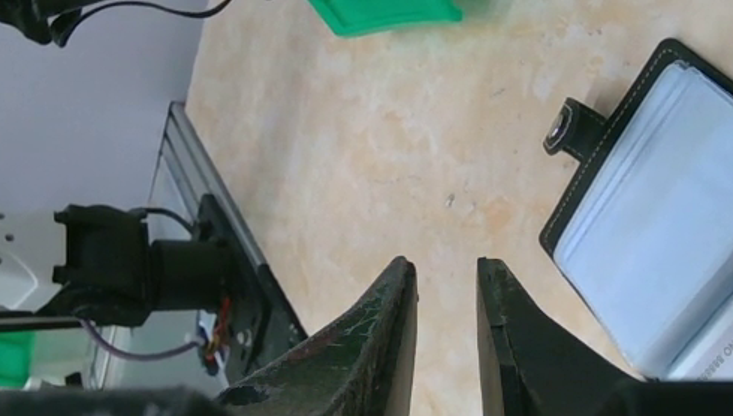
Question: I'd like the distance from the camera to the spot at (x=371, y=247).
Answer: Approximately 16.2 inches.

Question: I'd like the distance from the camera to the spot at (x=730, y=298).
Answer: Approximately 7.8 inches.

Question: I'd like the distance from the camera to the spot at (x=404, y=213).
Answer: Approximately 15.1 inches.

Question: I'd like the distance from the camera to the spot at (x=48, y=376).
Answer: Approximately 46.2 inches.

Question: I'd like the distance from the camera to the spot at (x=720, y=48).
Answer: Approximately 8.3 inches.

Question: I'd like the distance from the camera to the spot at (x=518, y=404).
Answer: Approximately 3.1 inches.

